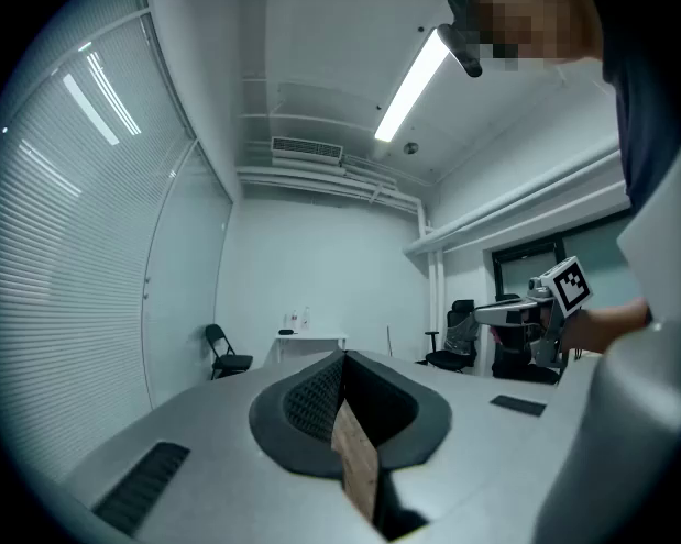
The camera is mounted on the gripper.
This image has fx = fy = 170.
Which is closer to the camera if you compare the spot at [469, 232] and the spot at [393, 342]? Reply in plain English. The spot at [469, 232], it seems.
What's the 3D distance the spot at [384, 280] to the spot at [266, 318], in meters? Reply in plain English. Close to 1.89 m.
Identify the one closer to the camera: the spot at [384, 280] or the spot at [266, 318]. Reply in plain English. The spot at [266, 318] sits closer.
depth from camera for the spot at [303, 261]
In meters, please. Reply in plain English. Its depth is about 2.40 m.
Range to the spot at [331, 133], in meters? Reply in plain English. I'd estimate 2.00 m.
